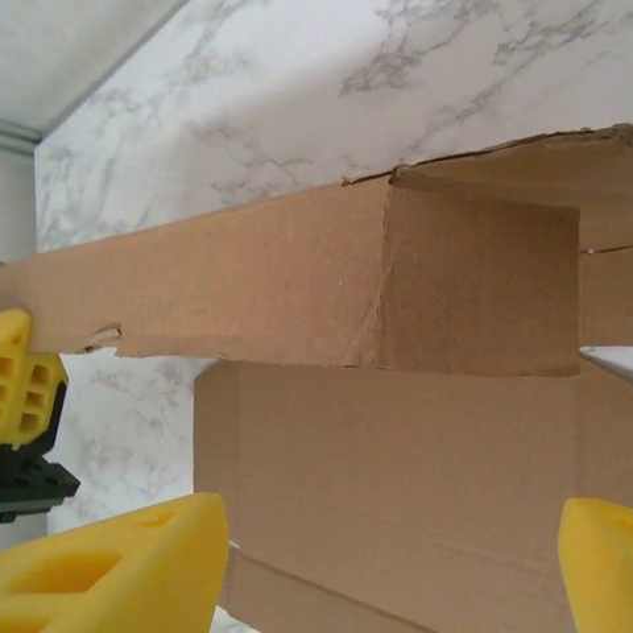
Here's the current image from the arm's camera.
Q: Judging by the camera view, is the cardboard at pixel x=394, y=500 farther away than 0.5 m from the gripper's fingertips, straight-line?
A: Nope
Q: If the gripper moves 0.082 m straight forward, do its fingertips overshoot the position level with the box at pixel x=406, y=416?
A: Nope
